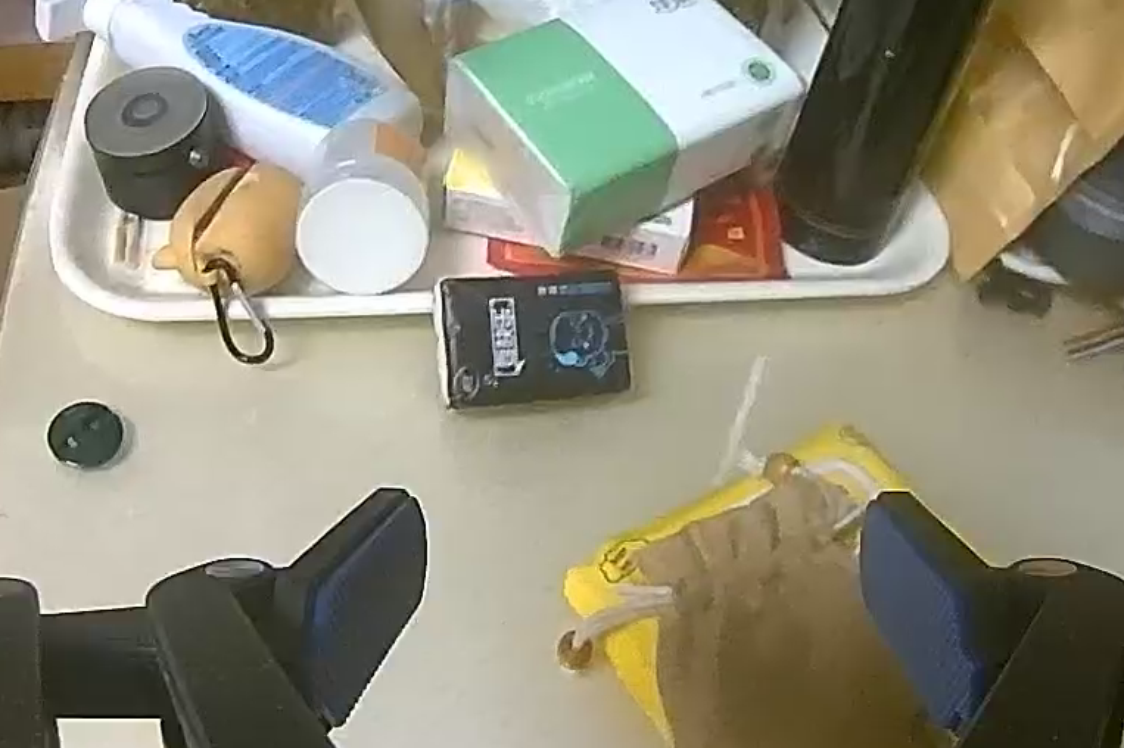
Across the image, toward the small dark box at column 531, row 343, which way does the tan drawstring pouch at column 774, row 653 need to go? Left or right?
Left
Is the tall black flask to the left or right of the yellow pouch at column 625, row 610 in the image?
Right
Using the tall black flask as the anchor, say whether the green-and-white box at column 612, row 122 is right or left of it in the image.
Left
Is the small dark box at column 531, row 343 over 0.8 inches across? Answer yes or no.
Yes
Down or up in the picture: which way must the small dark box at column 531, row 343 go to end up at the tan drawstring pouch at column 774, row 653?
Down
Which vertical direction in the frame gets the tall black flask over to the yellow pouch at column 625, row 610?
Down
